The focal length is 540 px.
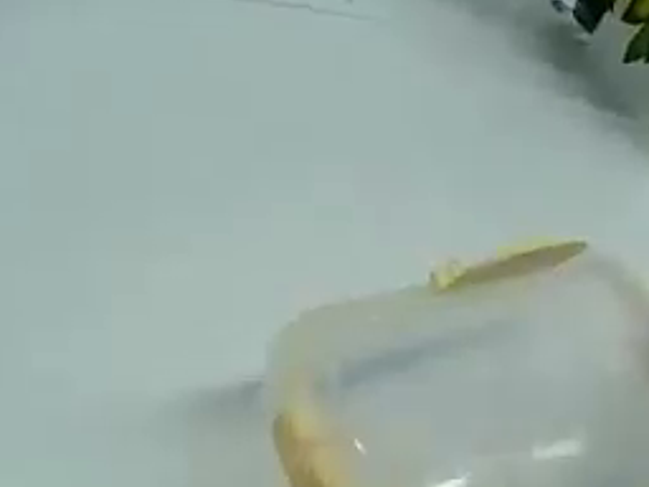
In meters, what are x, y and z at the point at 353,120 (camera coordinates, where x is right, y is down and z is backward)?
(0.016, -0.075, -0.324)

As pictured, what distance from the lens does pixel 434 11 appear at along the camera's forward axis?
49.9 cm

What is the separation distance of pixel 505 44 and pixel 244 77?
0.337 m

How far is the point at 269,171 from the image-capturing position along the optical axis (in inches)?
10.58

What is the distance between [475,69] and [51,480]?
0.436 metres

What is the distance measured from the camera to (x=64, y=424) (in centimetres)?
16.0

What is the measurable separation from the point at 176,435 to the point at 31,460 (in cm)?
5.3

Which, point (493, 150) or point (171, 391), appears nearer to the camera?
point (171, 391)

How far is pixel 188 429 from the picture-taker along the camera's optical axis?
17.7 cm

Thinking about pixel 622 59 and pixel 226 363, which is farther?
pixel 622 59

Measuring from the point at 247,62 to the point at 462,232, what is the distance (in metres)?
0.167

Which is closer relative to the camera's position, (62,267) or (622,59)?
(62,267)

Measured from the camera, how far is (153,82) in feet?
0.909

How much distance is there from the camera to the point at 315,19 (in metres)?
0.387

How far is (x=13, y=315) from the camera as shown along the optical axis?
175 millimetres

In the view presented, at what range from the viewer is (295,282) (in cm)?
23.4

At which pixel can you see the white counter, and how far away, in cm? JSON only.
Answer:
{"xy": [1, 232], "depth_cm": 19.2}

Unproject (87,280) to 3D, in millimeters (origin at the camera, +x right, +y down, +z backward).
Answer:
(-94, 13, -196)

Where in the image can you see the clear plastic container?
(493, 422)
